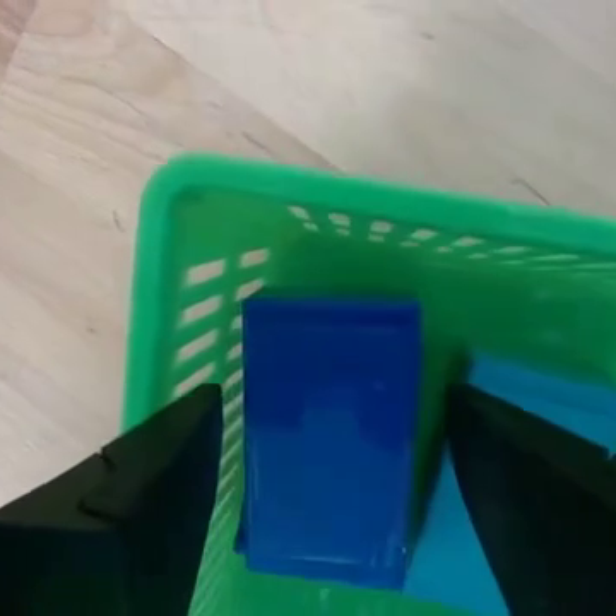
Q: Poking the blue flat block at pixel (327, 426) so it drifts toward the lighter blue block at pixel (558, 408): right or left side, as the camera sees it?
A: left
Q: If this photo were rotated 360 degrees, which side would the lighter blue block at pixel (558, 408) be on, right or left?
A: right
